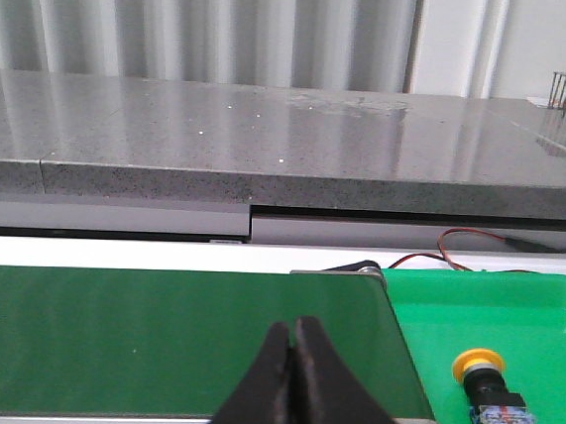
[request] Quick one: fingertip distance to the green tray at pixel x=546, y=322?
[reply] 44.0 cm
